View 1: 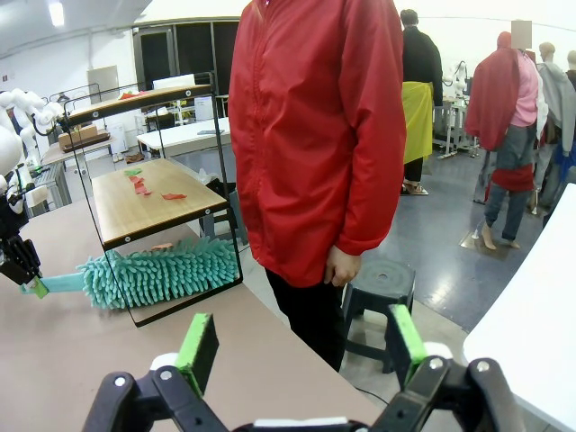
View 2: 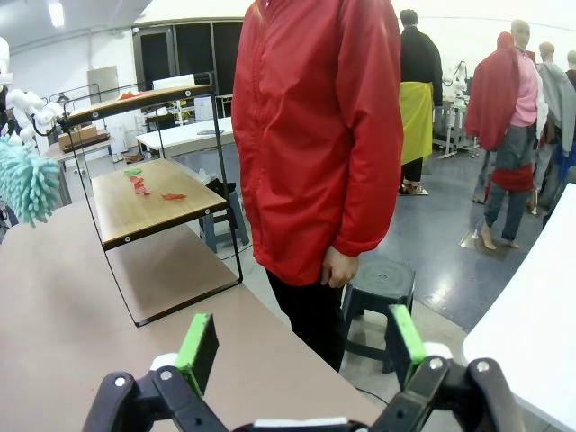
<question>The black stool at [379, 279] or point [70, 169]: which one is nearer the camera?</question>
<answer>The black stool at [379, 279]</answer>
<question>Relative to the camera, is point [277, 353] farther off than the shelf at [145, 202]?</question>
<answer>No</answer>
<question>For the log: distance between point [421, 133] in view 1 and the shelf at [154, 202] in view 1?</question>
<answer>98.3 in</answer>
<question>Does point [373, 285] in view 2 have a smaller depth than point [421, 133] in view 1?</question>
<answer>Yes</answer>
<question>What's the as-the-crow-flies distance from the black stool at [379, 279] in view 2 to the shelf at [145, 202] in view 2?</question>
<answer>38.9 in</answer>
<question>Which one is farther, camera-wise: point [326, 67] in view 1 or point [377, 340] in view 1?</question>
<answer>Point [377, 340] in view 1</answer>
